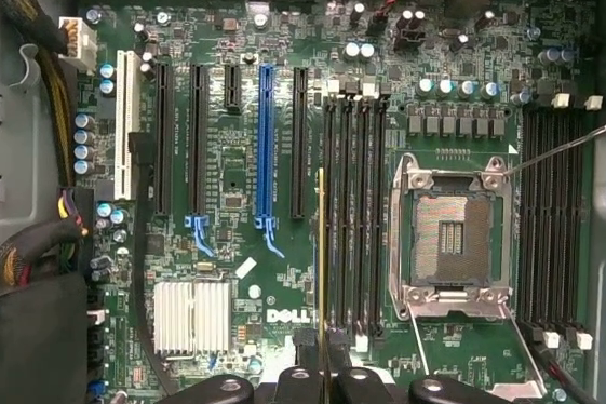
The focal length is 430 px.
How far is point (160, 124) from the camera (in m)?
0.25
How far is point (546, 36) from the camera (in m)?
0.27
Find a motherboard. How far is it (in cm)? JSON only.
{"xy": [236, 194], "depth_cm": 26.1}
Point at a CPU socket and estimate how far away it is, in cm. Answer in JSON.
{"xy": [449, 236], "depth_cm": 26.4}
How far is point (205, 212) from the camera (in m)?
0.26
